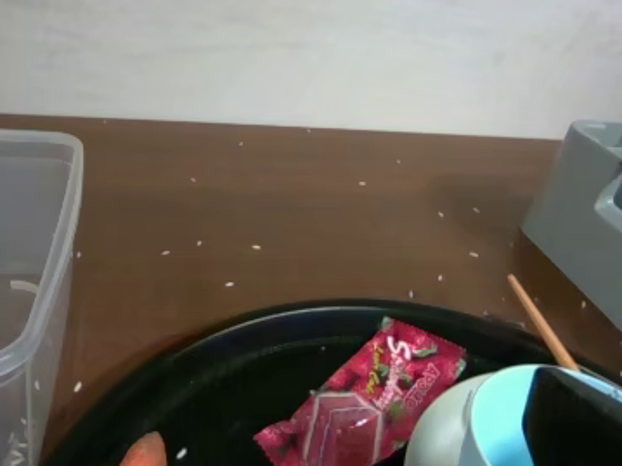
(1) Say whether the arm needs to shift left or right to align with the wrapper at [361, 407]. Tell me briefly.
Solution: I'm going with right.
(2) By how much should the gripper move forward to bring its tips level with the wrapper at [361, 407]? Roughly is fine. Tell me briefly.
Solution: 15 cm in the pointing direction.
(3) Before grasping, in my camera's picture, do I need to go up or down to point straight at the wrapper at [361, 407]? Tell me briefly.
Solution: Nudge it down.
